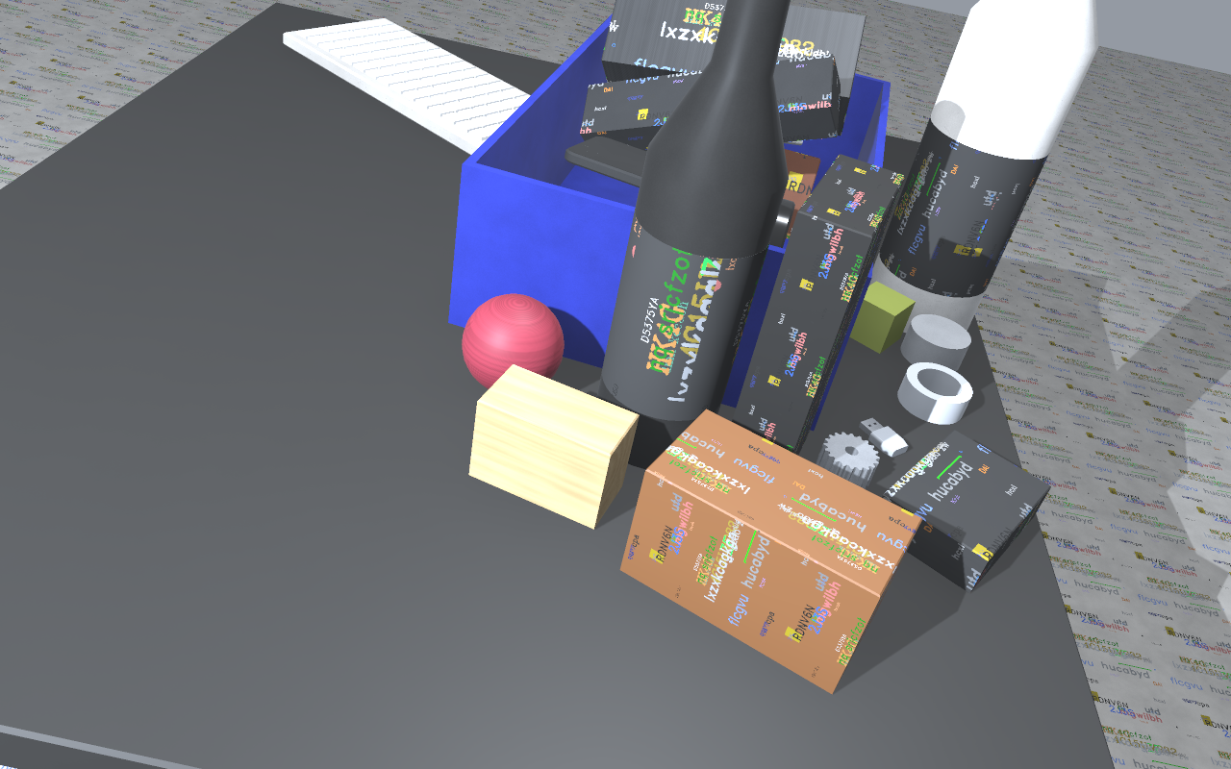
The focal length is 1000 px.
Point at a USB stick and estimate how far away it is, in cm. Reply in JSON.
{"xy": [884, 437], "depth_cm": 66.2}
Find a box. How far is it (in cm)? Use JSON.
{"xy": [816, 299], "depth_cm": 51.0}
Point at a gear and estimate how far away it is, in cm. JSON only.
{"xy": [849, 458], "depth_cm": 61.9}
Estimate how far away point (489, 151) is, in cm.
64.9
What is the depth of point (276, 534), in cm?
51.7
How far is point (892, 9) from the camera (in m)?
4.695
